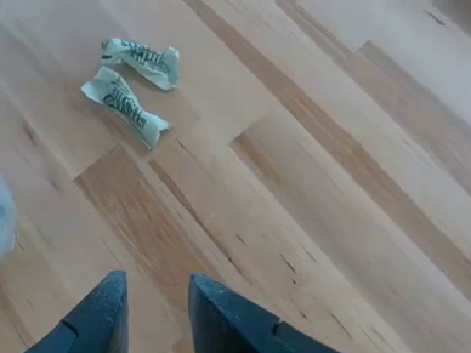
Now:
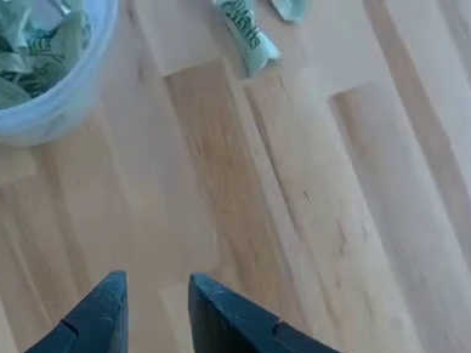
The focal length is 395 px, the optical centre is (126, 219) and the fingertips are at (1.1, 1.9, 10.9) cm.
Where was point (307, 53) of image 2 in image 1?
[197, 111]
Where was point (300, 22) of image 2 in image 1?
[178, 87]
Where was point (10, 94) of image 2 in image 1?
out of view
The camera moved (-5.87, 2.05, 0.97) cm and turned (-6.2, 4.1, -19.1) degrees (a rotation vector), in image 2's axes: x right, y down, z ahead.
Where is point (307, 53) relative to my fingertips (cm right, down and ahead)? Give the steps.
Match in image 1: (197, 111)
Lens distortion: small
Without the rotation = (197, 111) rotated by (6.2, -4.1, 19.1) degrees = (209, 92)
Parallax in x = 209 - 307 = -98 px
Pixels from centre = 209 - 126 = 83 px
Depth = (focal length * move right - pixels from centre * move ahead) / parallax = (395 * (-5.87) - 83 * 0.97) / (-98) = (-2318.65 - 80.51) / (-98) = -2399.16 / (-98) = 24.5 cm
Right of the camera = (x - centre x) * depth / focal length = (307 - 126) * 24.5 / 395 = 11.2 cm
Down from the camera = (y - centre y) * depth / focal length = (53 - 219) * 24.5 / 395 = -10.3 cm
From the fingertips = (right, down, depth) - fingertips = (11.2, -10.3, 24.5) - (1.1, 1.9, 10.9) = (10.1, -12.2, 13.6) cm
Between the fingers? no
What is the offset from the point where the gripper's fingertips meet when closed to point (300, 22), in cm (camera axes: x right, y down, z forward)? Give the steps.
Match in image 1: (178, 87)
Lens distortion: small
Without the rotation = (178, 87) rotated by (6.2, -4.1, 19.1) degrees = (200, 61)
Parallax in x = 200 - 300 = -100 px
Pixels from centre = 200 - 126 = 74 px
Depth = (focal length * move right - pixels from centre * move ahead) / parallax = (395 * (-5.87) - 74 * 0.97) / (-100) = (-2318.65 - 71.78) / (-100) = -2390.43 / (-100) = 23.9 cm
Right of the camera ~ 10.7 cm
Down from the camera ~ -12.1 cm
From the fingertips = (right, down, depth) - fingertips = (10.7, -12.1, 23.9) - (1.1, 1.9, 10.9) = (9.6, -14.0, 13.0) cm
Between the fingers? no
